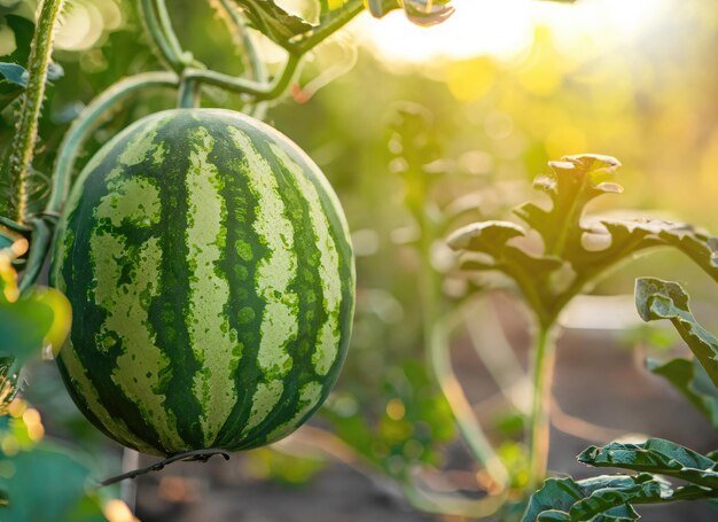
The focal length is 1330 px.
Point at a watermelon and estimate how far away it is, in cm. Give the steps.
Location: (202, 285)
Edge pixels: (198, 446), (205, 109)
Size in pixels = sqrt((205 - 198)^2 + (446 - 109)^2) = 337 px
Actual size: about 21.5 cm
Depth = focal length * actual size / size in pixels = 1330 * 21.5 / 337 = 84.9 cm
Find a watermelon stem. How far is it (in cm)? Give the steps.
Location: (69, 160)
Edge pixels: (21, 290), (145, 72)
Size in pixels = sqrt((145 - 21)^2 + (290 - 72)^2) = 251 px
Actual size: about 17.7 cm
Depth = focal length * actual size / size in pixels = 1330 * 17.7 / 251 = 93.8 cm
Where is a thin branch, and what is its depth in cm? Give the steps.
Location: (166, 462)
Edge pixels: (100, 482), (224, 450)
Size in pixels = sqrt((224 - 100)^2 + (482 - 450)^2) = 128 px
Actual size: about 8.2 cm
Depth = focal length * actual size / size in pixels = 1330 * 8.2 / 128 = 85.2 cm
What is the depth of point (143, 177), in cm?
84.9
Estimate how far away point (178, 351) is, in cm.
82.6
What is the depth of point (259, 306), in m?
0.836
